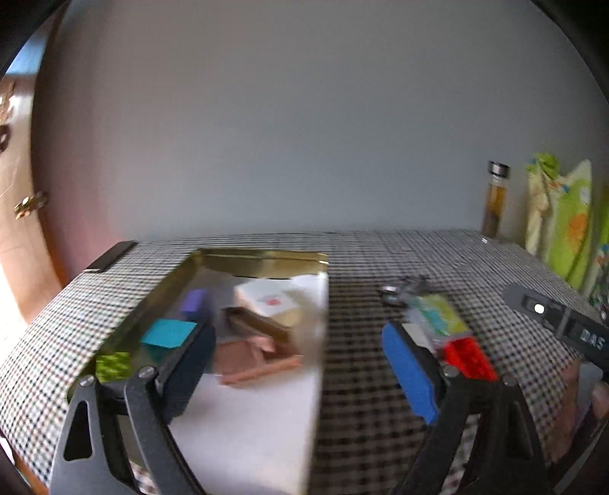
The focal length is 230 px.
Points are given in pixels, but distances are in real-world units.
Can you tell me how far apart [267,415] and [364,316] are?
0.536ft

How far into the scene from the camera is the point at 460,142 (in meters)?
0.436

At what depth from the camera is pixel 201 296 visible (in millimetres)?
233

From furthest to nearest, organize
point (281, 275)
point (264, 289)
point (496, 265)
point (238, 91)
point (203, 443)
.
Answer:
1. point (238, 91)
2. point (496, 265)
3. point (281, 275)
4. point (264, 289)
5. point (203, 443)

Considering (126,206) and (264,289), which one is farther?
(126,206)

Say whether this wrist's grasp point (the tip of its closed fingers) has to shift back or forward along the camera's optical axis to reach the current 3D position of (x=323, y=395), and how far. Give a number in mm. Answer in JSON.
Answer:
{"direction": "forward", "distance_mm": 43}

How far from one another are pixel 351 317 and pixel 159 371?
9.11 inches

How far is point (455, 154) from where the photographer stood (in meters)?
0.451

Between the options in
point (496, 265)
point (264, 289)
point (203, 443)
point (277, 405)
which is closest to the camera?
point (203, 443)

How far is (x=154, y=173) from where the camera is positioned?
1.544 feet

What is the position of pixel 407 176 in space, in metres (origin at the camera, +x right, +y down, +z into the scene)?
(0.260, -0.199, 0.484)

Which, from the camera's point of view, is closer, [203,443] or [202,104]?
[203,443]

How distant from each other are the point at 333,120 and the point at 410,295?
39.0 centimetres

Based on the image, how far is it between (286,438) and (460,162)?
66.6cm

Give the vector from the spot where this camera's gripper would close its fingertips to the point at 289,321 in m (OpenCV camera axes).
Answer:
(-0.008, 0.028, 0.100)

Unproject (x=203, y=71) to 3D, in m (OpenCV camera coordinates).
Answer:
(-0.216, -0.430, 0.365)

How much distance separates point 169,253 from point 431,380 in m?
0.503

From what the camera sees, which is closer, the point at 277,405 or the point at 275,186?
the point at 277,405

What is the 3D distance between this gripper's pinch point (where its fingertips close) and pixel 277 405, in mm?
89

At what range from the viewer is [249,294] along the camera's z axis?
10.10 inches

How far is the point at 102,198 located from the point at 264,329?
2.162 ft

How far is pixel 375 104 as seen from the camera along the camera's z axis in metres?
0.411

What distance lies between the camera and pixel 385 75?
375 millimetres

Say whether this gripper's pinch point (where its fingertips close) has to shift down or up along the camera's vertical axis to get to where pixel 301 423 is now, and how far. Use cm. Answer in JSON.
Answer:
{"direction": "down", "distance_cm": 9.0}

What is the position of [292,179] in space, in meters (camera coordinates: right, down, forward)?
(-0.012, -0.178, 0.491)

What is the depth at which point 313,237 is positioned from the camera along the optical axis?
1.642ft

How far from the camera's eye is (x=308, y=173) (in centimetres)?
48.7
